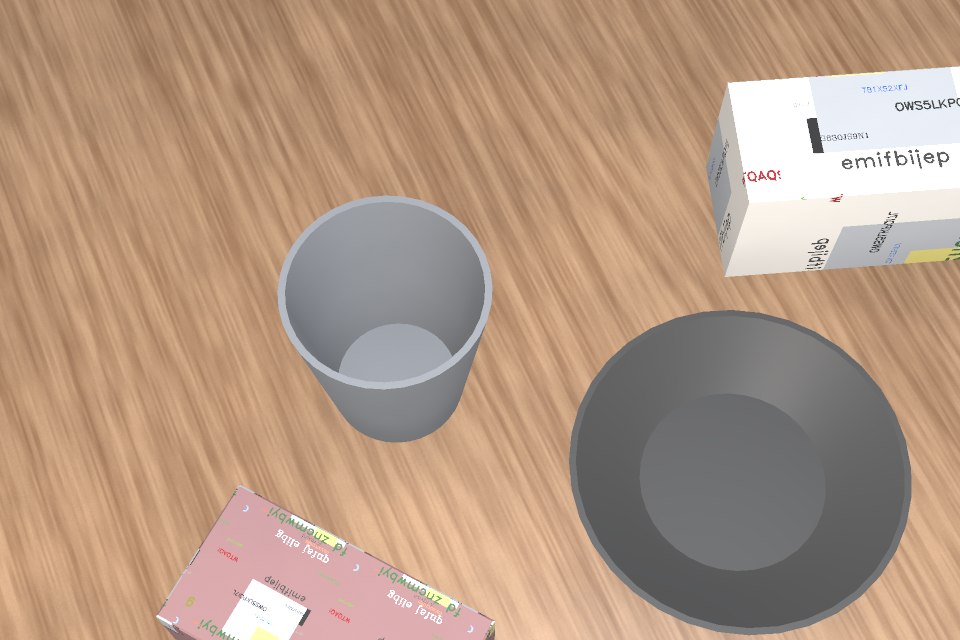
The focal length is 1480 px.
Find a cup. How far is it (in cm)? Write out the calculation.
Position in the image: (387, 311)
Endpoints: (328, 212), (459, 398)
Size in pixels = √((459 − 328)² + (398 − 212)²) = 228 px
Physical size ≈ 10.0 cm
Distance = focal length × physical size / size in pixels = 1480 × 10.0 / 228 = 64.9 cm
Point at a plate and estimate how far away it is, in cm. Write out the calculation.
Position in the image: (740, 472)
Endpoints: (570, 472), (910, 472)
Size in pixels = 910 − 570 = 340 px
Physical size ≈ 14.8 cm
Distance = focal length × physical size / size in pixels = 1480 × 14.8 / 340 = 64.4 cm
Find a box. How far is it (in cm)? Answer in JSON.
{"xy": [837, 171], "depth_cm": 64.7}
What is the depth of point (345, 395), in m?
0.605
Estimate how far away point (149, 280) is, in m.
0.709
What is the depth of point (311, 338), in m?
0.637
